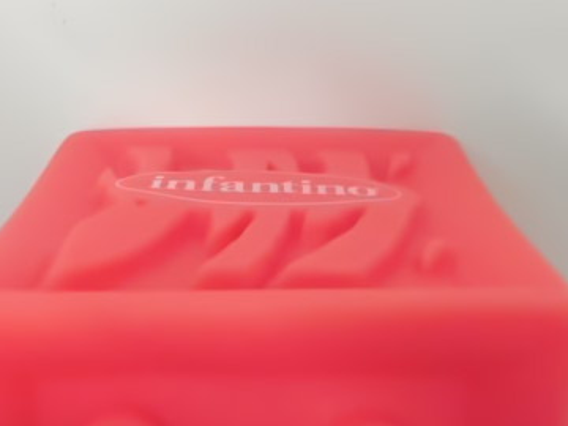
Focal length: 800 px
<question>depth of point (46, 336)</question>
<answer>In camera coordinates, point (46, 336) has a depth of 2.6 in.</answer>
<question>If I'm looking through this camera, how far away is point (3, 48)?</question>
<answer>The distance from the camera to point (3, 48) is 4.0 in.</answer>
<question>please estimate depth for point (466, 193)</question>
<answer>Point (466, 193) lies at roughly 3.5 in from the camera.</answer>
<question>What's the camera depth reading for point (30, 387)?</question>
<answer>Point (30, 387) lies at roughly 2.6 in from the camera.</answer>
